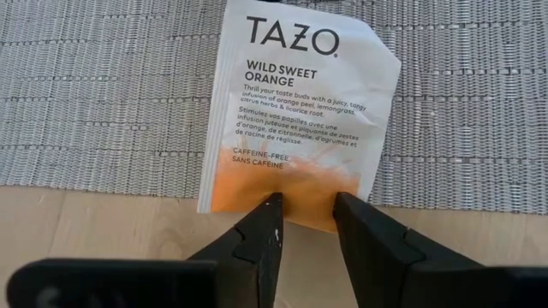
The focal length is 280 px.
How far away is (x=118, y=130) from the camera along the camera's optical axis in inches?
4.85

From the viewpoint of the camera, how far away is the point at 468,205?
10.2 cm

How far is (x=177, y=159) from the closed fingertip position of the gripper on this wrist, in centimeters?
5.5

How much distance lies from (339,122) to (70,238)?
0.125 metres

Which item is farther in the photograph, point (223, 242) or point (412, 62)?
point (412, 62)

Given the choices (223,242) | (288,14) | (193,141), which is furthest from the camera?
(193,141)

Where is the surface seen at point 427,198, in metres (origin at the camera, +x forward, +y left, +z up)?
(0.104, -0.057, -0.016)

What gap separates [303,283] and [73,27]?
0.159 meters

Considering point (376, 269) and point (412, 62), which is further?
point (412, 62)

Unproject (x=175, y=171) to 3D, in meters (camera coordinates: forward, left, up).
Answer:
(0.117, 0.042, -0.006)

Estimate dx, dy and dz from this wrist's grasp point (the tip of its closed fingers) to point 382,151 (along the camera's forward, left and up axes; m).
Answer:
(0.000, -0.032, 0.021)

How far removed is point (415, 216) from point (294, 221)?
0.046 meters

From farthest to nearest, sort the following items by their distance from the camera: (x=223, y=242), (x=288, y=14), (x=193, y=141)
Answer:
(x=193, y=141) > (x=288, y=14) > (x=223, y=242)

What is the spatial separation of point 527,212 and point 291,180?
86 millimetres

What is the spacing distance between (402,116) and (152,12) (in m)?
0.121

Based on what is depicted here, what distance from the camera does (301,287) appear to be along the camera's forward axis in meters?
0.105

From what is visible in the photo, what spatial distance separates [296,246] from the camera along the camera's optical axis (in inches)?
4.24

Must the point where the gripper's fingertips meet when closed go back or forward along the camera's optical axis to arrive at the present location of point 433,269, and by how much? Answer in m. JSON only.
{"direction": "back", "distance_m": 0.058}

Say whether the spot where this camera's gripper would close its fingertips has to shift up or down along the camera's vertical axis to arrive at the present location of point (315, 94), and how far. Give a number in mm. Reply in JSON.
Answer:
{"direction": "up", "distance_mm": 42}

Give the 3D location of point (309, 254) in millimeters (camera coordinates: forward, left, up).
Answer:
(106, -13, -37)

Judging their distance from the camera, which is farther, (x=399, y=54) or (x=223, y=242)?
(x=399, y=54)

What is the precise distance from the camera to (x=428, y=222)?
103 mm

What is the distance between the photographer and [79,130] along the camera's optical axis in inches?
4.96

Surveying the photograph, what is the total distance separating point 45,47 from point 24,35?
15 mm

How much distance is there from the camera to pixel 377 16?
11.7 centimetres

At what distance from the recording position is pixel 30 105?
132 millimetres

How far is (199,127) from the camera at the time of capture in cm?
11.8
